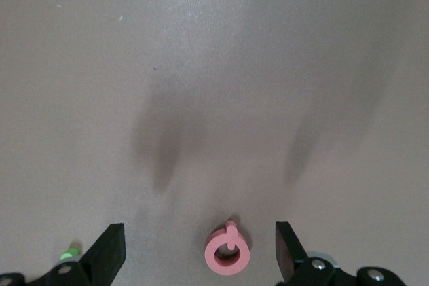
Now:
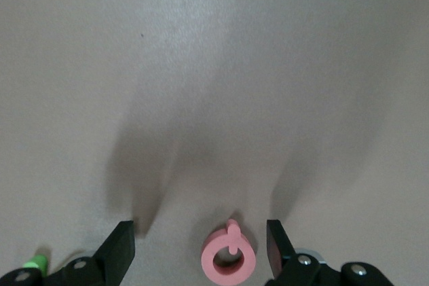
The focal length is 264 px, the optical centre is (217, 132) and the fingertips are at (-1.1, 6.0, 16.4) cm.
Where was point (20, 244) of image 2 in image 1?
[57, 238]
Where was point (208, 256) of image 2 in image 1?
[210, 251]
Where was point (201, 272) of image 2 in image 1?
[204, 263]
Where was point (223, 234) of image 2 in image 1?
[223, 233]
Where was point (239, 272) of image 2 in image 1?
[236, 264]
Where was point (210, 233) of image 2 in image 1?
[212, 232]
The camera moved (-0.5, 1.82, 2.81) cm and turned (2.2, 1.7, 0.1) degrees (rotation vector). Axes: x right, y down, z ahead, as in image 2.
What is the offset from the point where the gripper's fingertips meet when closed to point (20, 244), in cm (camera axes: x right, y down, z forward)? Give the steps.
Same point in image 1: (57, 238)
Lens distortion: small
Corrected for the turn = (57, 238) rotated by (-2.2, -1.7, -0.1) degrees = (43, 252)
Parallax in x = 43 - 20 = 23 px
Pixels from centre = 43 - 217 = -174 px
Depth = (focal length · move right - pixels from centre · move ahead) / parallax = (264 · (-0.5) - (-174) · 2.81) / 23 = (-132 - (-488.94)) / 23 = 356.94 / 23 = 15.5 cm
Right of the camera ≈ -11.8 cm
Down from the camera ≈ 6.7 cm
Offset = (right, down, depth) - fingertips = (-11.8, 6.7, 15.5) - (-1.1, 6.0, 16.4) = (-10.7, 0.7, -0.9) cm
Would closing now pinch that exact spot? no
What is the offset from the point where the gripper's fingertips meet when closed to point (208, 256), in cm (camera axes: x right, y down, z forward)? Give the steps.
Same point in image 1: (210, 251)
Lens distortion: small
Corrected for the turn = (210, 251) rotated by (-2.2, -1.7, -0.1) degrees = (202, 264)
Parallax in y = 264 - 256 = 8 px, too small to triangulate
Depth ≈ 15.2 cm
Right of the camera = (x - centre x) · depth / focal length = (208 - 217) · 15.2 / 264 = -0.5 cm
Down from the camera = (y - centre y) · depth / focal length = (256 - 132) · 15.2 / 264 = 7.1 cm
Offset = (right, down, depth) - fingertips = (-0.5, 7.1, 15.2) - (-1.1, 6.0, 16.4) = (0.6, 1.1, -1.2) cm
Would closing now pinch that exact spot? maybe
